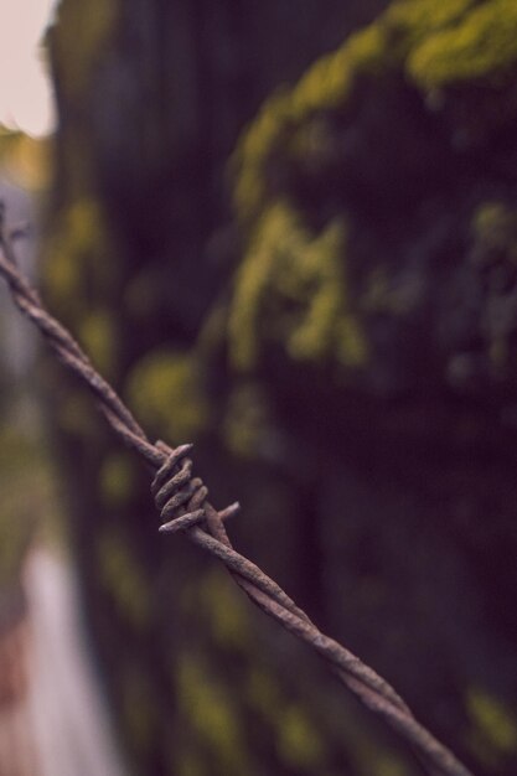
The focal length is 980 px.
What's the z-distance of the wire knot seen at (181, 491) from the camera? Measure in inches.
7.3 inches

